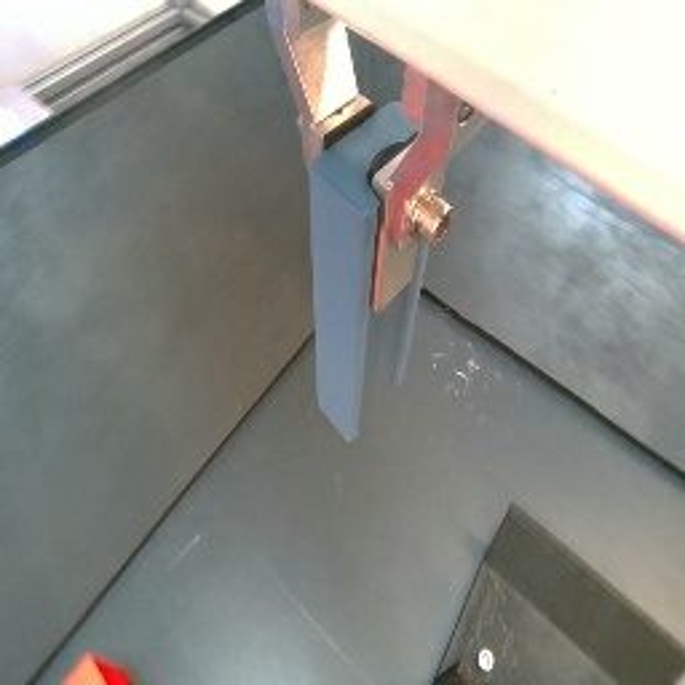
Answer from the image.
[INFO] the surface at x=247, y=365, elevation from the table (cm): 2.8
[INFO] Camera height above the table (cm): 32.4
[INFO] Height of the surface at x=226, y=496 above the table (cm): 0.0
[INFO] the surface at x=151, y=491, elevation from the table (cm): 2.2
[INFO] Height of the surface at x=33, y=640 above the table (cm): 1.7
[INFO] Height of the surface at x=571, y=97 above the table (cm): 29.3
